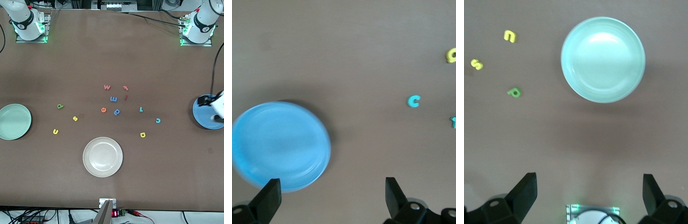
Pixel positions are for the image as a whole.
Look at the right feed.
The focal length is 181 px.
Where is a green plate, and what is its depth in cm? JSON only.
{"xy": [602, 59], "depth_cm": 44.7}
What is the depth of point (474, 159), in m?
0.59
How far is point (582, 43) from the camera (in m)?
0.43
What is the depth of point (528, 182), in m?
0.13
